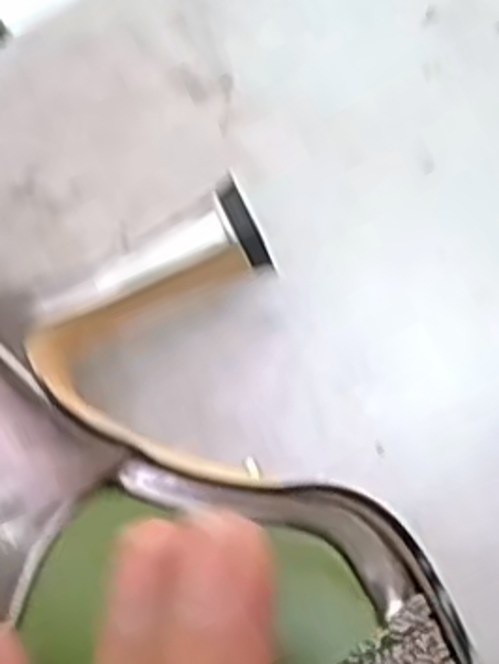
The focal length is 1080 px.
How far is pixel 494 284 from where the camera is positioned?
1.065 ft

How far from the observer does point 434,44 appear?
1.134 ft

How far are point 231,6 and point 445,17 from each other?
71 millimetres

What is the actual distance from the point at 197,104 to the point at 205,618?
0.215m

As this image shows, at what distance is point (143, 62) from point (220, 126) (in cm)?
3.4

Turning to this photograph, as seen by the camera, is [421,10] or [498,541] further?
[421,10]

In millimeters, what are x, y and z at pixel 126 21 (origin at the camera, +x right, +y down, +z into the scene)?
(-41, -103, 351)

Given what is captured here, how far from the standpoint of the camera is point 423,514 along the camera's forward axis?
312 millimetres

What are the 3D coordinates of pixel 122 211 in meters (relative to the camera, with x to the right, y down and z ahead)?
(-0.039, -0.038, 0.335)

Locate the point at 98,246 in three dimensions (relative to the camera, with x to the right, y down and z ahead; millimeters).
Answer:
(-46, -26, 331)

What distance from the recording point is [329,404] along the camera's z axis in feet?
1.049

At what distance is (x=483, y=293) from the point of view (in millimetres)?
324

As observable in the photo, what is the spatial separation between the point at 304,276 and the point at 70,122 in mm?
91

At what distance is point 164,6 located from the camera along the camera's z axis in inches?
13.89

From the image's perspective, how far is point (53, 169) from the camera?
33.9 centimetres

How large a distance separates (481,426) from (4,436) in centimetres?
13.8

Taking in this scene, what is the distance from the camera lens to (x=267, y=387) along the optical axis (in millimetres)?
322

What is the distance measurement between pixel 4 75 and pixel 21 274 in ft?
0.225

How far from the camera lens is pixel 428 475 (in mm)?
313
